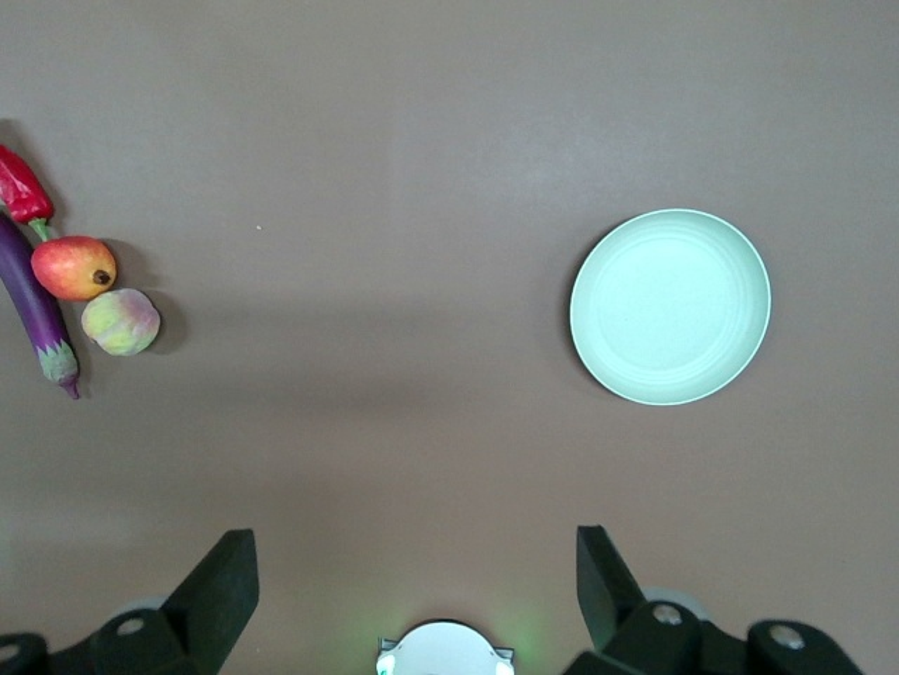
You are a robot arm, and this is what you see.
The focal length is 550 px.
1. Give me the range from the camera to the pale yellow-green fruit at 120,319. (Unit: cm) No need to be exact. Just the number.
61
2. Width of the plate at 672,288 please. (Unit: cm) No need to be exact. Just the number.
22
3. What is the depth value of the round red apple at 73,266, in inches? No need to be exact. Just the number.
24
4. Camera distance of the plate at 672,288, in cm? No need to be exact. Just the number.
62
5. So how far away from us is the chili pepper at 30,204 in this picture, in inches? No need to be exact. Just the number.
24
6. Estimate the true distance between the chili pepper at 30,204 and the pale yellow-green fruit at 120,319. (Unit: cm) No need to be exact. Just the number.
17
